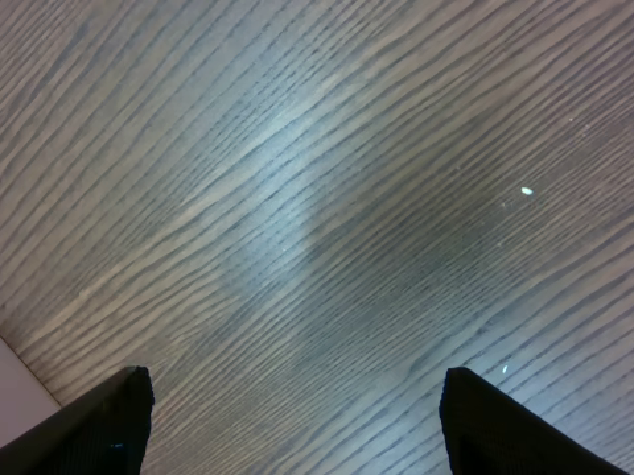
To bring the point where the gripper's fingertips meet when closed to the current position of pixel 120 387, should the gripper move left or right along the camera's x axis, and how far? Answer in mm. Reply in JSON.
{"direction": "left", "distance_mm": 31}

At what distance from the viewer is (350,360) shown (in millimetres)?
273

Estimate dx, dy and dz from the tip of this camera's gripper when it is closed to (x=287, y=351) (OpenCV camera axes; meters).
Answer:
(-0.013, 0.039, 0.179)

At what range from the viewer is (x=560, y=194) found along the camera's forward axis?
0.249 m

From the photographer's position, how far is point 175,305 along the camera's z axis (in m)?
0.273

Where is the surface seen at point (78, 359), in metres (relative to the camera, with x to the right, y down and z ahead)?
(-0.164, 0.084, 0.283)

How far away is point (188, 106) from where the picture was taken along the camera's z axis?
25.1 cm

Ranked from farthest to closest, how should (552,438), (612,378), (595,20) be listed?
(612,378)
(595,20)
(552,438)

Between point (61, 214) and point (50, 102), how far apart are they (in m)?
0.070

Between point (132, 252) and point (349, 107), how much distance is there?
162 mm

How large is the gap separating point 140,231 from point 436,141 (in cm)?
18.7

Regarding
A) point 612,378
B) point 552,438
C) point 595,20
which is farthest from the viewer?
point 612,378

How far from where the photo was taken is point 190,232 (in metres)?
0.264

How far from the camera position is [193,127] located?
0.253m

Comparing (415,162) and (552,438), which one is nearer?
(552,438)

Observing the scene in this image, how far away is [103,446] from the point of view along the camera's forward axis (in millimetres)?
72

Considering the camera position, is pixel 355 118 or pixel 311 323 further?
pixel 311 323

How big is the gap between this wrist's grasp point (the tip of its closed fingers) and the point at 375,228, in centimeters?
17.3

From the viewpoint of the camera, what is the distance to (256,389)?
0.917 feet

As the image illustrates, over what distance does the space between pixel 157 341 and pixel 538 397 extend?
0.796ft

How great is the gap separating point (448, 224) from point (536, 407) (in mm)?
127

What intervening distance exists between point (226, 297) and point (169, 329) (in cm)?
4.5

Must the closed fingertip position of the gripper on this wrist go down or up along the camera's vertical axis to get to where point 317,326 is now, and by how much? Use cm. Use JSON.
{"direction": "down", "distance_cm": 2.1}

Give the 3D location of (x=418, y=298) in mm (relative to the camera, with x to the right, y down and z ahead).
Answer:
(61, 37, 264)

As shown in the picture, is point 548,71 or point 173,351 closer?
point 548,71

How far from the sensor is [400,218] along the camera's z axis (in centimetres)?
25.6

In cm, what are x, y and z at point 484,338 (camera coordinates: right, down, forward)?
(10.1, 6.1, 26.6)
